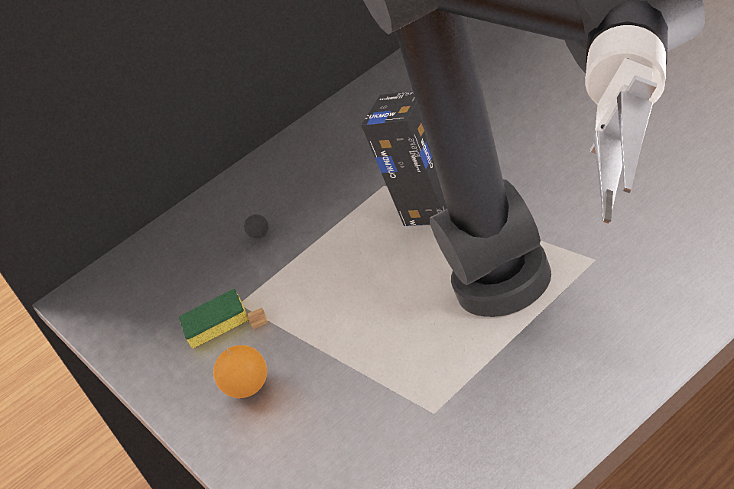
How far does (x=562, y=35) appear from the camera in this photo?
1088 millimetres

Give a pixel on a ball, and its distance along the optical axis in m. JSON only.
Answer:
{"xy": [256, 226], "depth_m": 1.752}

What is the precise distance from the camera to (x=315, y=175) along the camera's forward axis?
1873 millimetres

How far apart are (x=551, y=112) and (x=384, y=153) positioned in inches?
13.14

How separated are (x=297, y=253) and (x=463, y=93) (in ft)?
1.913

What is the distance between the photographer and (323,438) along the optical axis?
1367mm

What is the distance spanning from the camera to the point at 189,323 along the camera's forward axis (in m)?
1.618

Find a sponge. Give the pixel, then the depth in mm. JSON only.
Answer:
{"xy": [213, 318], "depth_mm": 1606}

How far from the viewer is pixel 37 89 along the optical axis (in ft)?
5.786

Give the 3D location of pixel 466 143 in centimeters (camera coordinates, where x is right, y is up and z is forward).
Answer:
(11.0, 11.2, 124.5)

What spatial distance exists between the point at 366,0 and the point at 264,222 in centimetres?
68.5

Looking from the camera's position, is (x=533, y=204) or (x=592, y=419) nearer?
(x=592, y=419)

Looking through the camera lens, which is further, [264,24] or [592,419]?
[264,24]

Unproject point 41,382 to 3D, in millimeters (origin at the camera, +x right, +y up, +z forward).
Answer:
(-833, -353, 2875)

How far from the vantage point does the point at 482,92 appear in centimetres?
122.5

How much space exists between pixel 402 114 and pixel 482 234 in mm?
259

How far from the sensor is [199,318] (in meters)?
1.618

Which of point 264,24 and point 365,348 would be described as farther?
point 264,24

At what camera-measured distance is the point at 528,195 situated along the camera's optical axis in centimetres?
161.2
